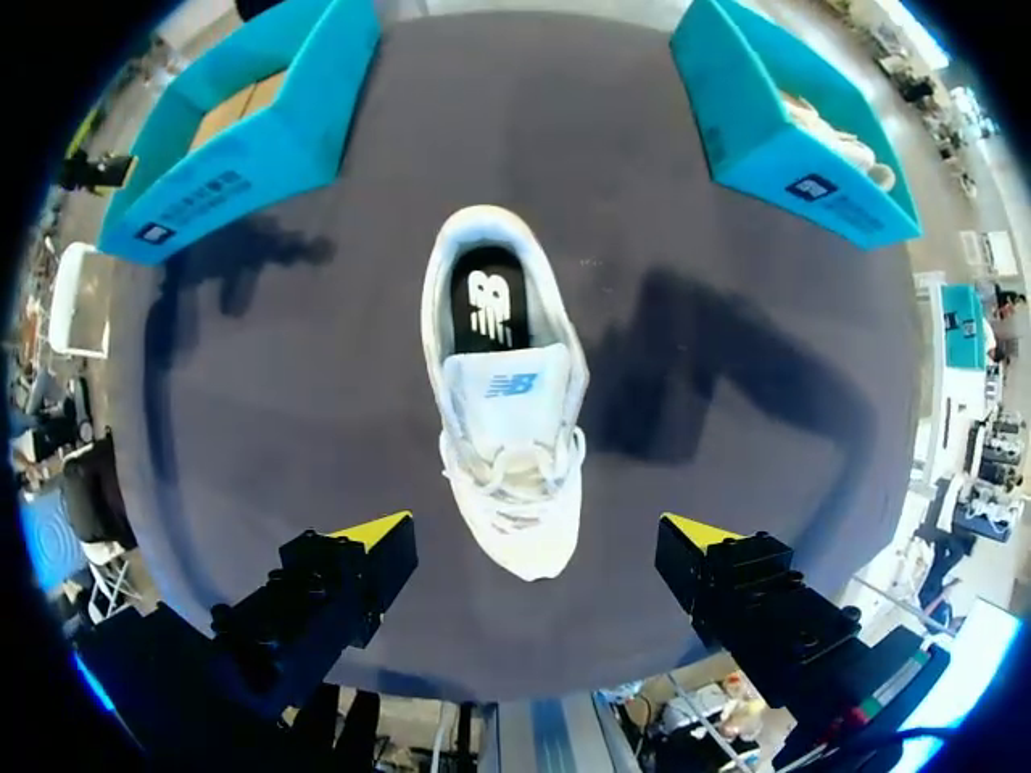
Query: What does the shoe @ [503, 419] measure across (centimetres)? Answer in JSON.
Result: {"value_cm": 8.5}
